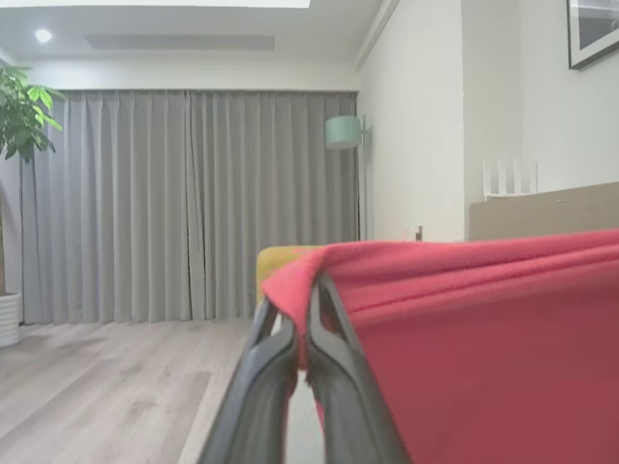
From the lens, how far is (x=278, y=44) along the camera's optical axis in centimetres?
336.6

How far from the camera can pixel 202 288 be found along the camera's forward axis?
3.502 meters

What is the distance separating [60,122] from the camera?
339.2 cm

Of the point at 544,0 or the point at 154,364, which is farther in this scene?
the point at 154,364

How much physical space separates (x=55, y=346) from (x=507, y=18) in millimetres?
3289

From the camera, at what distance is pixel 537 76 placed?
1692mm

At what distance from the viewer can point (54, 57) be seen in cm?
337.4

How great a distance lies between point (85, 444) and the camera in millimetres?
1382

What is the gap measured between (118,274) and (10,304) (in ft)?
2.887

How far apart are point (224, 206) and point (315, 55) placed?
1553 mm

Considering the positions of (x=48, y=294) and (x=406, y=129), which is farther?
(x=48, y=294)

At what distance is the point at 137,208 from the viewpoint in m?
3.435

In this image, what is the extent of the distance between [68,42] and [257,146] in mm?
1755

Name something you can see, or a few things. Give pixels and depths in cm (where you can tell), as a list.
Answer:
- wooden floor (25, 427): 148.9 cm
- garment (549, 346)

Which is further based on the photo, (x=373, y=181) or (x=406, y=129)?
(x=373, y=181)

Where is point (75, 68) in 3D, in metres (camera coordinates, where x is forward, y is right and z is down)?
(3.389, -2.034, -1.428)

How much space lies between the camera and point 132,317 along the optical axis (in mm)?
3402

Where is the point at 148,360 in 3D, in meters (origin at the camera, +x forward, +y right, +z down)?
(2.344, -0.986, 0.785)
